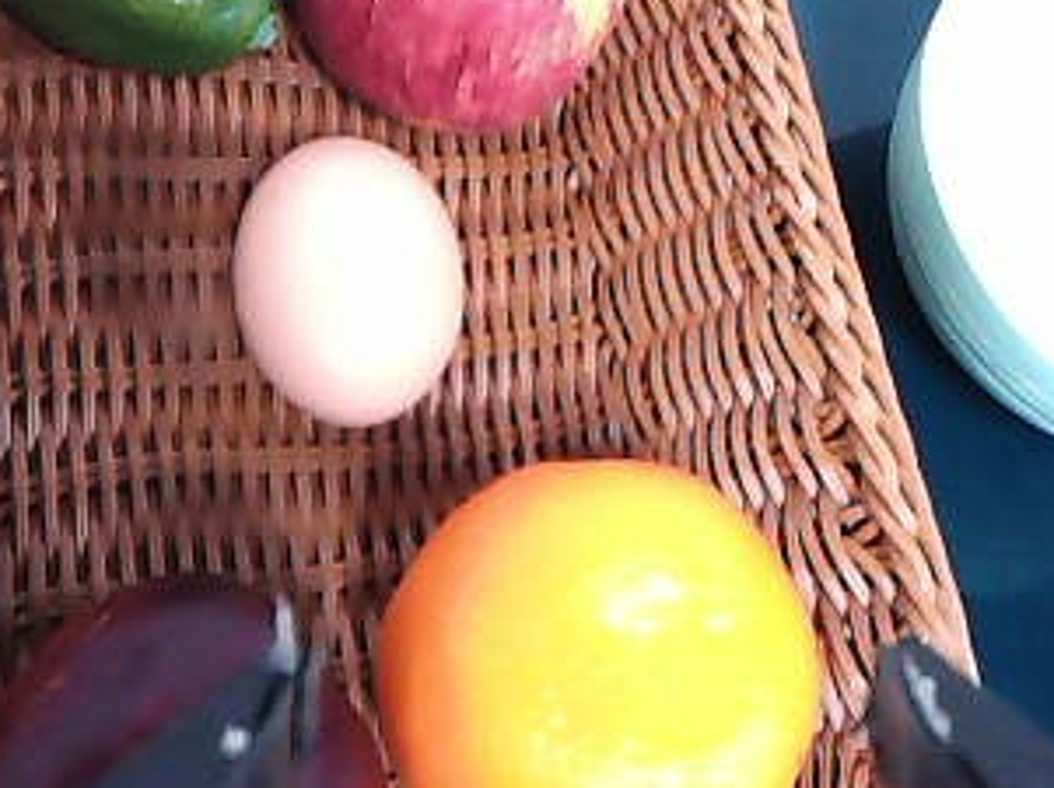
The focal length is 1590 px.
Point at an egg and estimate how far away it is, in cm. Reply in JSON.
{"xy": [344, 250], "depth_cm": 29.7}
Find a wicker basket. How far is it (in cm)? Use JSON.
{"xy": [1, 415], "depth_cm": 30.2}
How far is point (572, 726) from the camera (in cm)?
25.6
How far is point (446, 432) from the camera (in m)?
0.335
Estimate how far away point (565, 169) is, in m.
0.369
